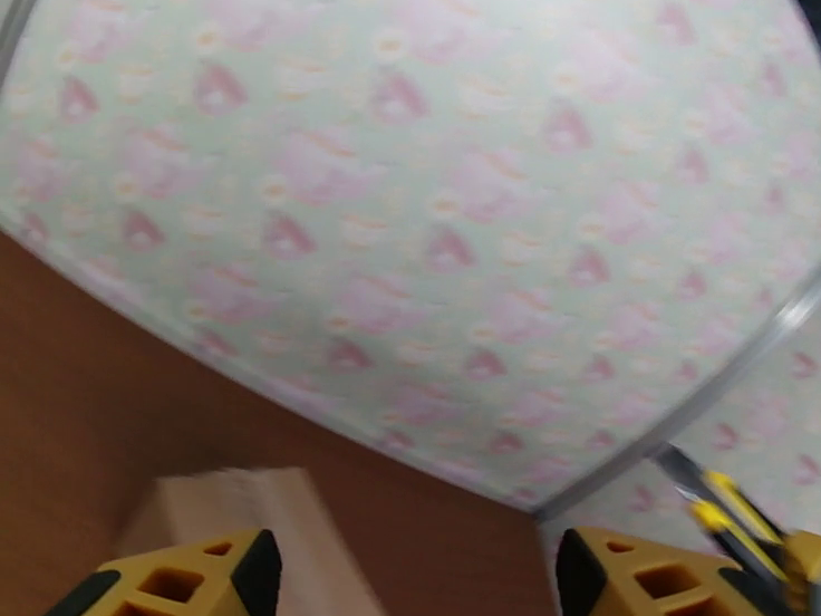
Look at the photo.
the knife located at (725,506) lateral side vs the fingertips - right
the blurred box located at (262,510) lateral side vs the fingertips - left
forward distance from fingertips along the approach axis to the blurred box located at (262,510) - 14.3 cm
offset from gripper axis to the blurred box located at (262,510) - 11.4 cm to the left / 17.4 cm down
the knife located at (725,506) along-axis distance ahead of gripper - 6.6 cm
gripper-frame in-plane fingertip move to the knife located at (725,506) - 16.0 cm to the right / 9.5 cm down
